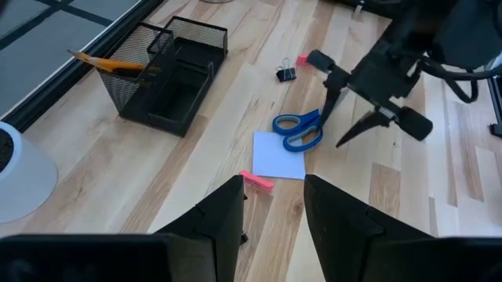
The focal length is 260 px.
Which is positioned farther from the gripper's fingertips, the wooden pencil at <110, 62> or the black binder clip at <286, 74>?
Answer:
The black binder clip.
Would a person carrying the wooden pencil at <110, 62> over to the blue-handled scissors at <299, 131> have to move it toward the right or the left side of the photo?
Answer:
Right.
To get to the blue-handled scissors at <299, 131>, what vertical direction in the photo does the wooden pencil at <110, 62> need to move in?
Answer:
Down.
